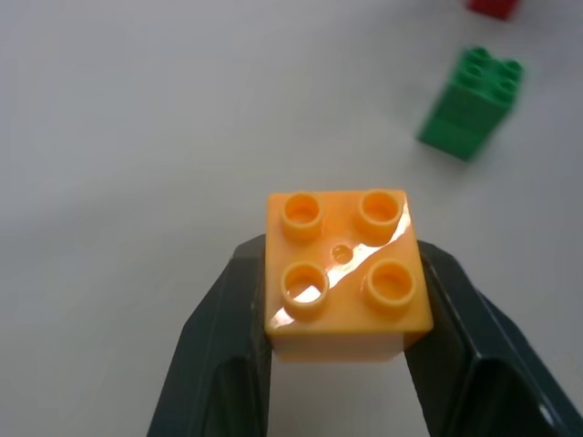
Of the point at (258, 276) and the point at (513, 64), the camera is farther from the point at (513, 64).
The camera is separated from the point at (335, 274) by 7.3 centimeters.
The direct distance between the point at (513, 64) and the point at (373, 248) works out to 13.5 centimeters.
The point at (373, 248) appears at a camera distance of 7.6 centimeters.
The distance from the point at (286, 210) to the point at (335, 274) is 1.7 centimeters.
The camera's distance to the point at (286, 210) comes out to 7.8 centimeters.
